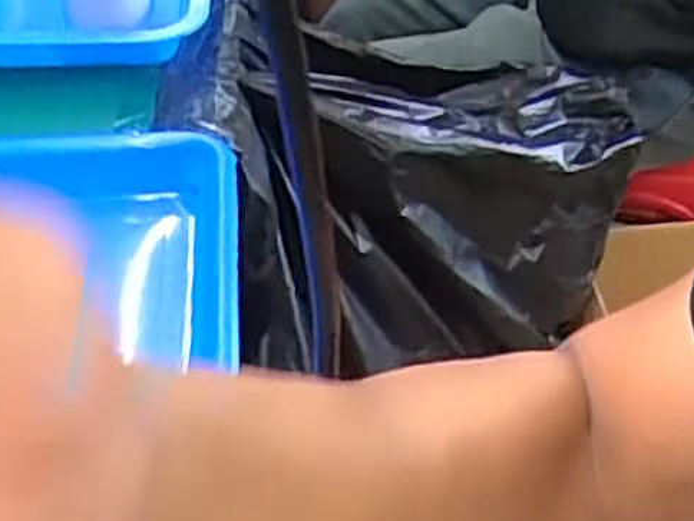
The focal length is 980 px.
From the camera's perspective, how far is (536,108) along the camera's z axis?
29.71 inches

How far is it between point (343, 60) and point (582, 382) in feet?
1.396

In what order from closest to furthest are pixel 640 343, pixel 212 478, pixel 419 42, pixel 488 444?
1. pixel 212 478
2. pixel 488 444
3. pixel 640 343
4. pixel 419 42

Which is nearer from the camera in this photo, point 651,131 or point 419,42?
point 651,131

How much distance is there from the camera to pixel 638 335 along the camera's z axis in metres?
0.297

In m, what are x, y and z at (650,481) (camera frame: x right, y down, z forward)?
(0.090, 0.065, 0.296)

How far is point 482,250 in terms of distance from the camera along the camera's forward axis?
2.503 ft

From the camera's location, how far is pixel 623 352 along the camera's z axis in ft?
0.975

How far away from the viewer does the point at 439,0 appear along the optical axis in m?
1.174

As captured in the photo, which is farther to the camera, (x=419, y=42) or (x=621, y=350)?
(x=419, y=42)

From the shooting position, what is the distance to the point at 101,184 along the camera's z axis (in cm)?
50.4

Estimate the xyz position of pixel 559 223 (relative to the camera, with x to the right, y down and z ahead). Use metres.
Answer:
(0.168, -0.029, 0.767)

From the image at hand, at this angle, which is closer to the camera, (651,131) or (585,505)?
(585,505)

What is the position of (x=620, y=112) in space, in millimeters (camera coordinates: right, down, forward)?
(226, -121, 791)

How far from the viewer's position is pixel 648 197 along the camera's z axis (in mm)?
1047

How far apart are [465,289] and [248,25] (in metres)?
0.251

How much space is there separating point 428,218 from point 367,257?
0.051 m

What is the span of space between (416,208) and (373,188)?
0.040 metres

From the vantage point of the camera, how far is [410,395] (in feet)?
0.839

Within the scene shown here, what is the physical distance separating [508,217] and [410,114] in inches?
4.76

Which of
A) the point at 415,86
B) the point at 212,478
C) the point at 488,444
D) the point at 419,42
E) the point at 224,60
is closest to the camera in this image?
the point at 212,478

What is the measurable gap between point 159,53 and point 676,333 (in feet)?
1.267

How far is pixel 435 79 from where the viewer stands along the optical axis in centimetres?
72.8
